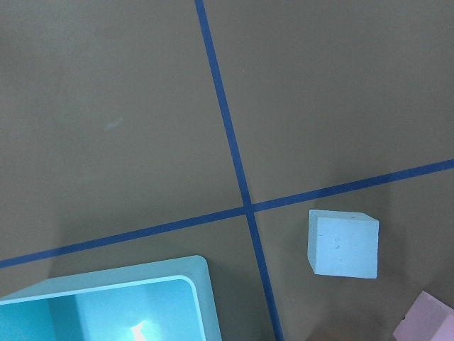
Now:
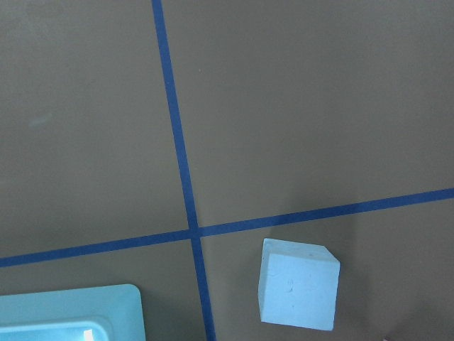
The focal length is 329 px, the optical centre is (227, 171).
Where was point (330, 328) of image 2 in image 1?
[375, 276]
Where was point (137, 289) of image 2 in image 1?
[204, 259]
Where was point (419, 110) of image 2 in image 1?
[439, 87]
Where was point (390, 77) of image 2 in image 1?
[411, 60]
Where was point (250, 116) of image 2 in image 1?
[290, 105]
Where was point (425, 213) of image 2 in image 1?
[452, 177]
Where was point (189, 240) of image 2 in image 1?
[244, 215]
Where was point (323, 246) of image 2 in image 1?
[362, 213]
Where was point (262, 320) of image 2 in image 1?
[316, 273]
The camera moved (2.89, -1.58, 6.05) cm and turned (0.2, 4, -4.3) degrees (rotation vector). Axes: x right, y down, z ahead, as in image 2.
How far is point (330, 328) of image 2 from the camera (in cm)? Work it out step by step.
Same point in image 1: (375, 276)
Lens distortion: small
Corrected for the turn = (375, 276) rotated by (-0.2, -4, 4.3) degrees = (340, 284)
Disparity in y = 284 - 328 = -44 px
Pixels from centre = 284 - 171 = 113 px
Depth = (focal length × move down - pixels from centre × move ahead) / disparity = (329 × (-1.58) - 113 × 6.05) / (-44) = (-519.82 - 683.65) / (-44) = -1203.47 / (-44) = 27.4 cm
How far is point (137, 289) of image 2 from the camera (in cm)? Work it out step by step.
Same point in image 1: (204, 259)
Lens distortion: small
Corrected for the turn = (204, 259) rotated by (-0.2, -4, 4.3) degrees = (174, 258)
Disparity in x = 174 - 137 = 37 px
Pixels from centre = 174 - 227 = -53 px
Depth = (focal length × move right - pixels from centre × move ahead) / disparity = (329 × 2.89 - (-53) × 6.05) / 37 = (950.81 - (-320.65)) / 37 = 1271.46 / 37 = 34.4 cm
